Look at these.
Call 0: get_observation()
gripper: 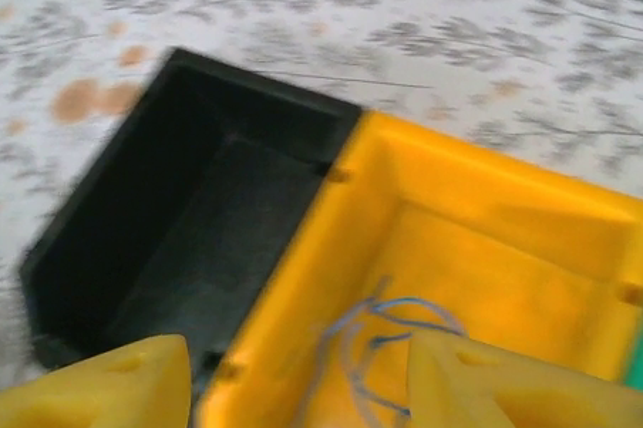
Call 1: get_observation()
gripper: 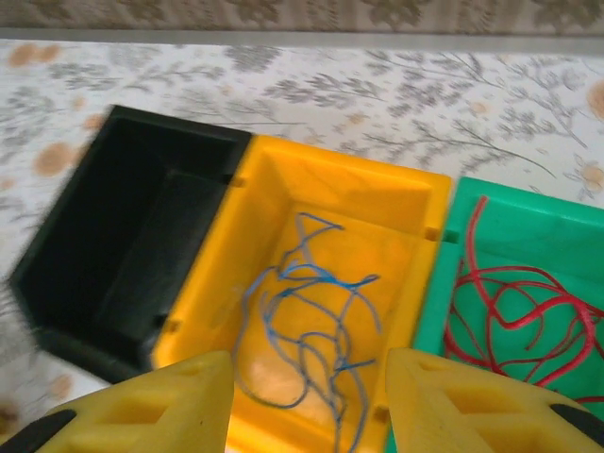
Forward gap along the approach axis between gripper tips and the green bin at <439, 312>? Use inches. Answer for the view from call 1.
2.7 inches
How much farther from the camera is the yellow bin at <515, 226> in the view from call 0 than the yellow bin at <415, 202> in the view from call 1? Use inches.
1.4 inches
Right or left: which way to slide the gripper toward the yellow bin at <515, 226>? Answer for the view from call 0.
right
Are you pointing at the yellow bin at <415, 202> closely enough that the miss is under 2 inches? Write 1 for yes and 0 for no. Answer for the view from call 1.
0
